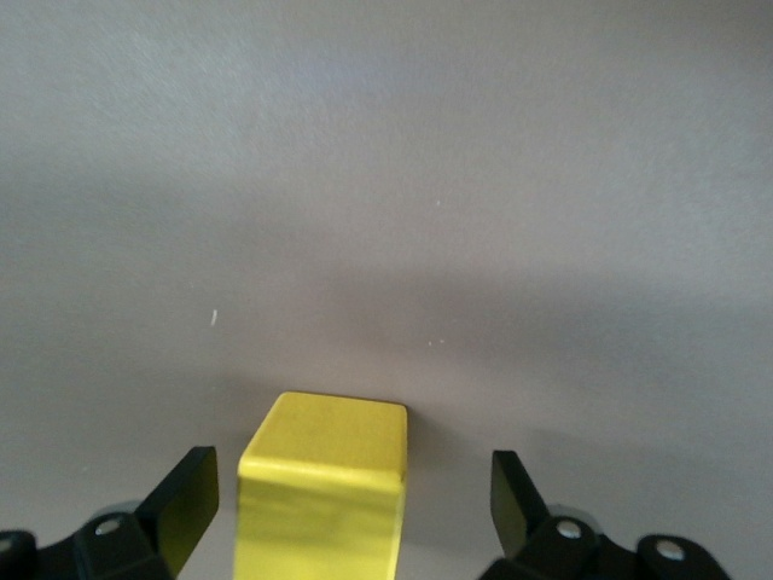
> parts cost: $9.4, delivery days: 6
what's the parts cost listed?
the parts cost is $9.4.
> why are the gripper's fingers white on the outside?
they aren't white, the gripper's fingers are black.
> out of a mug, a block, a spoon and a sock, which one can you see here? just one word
block
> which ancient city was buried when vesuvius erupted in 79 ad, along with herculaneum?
pompeii
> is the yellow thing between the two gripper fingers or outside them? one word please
between
